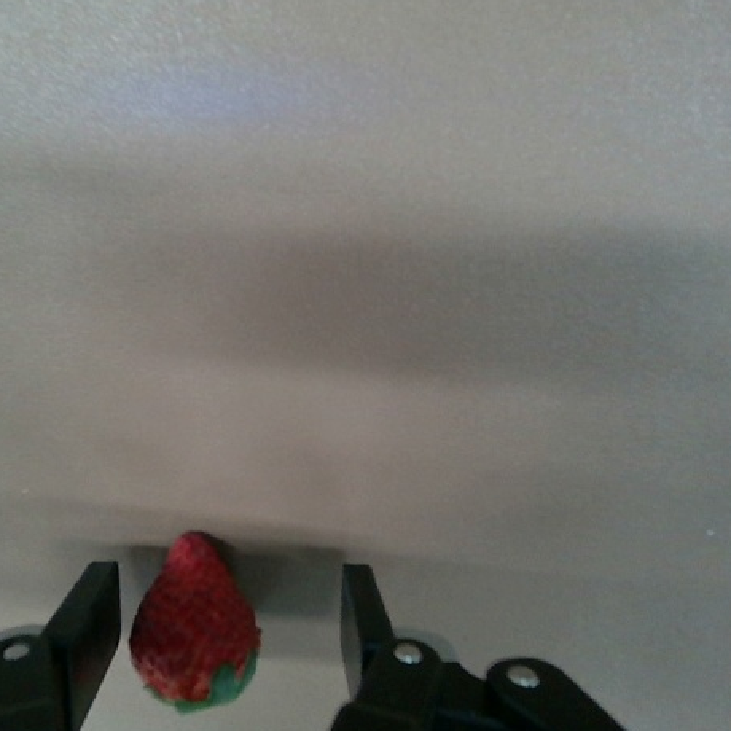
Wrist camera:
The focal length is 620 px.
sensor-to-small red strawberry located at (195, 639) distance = 13.4 centimeters
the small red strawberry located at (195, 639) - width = 2.8 centimeters
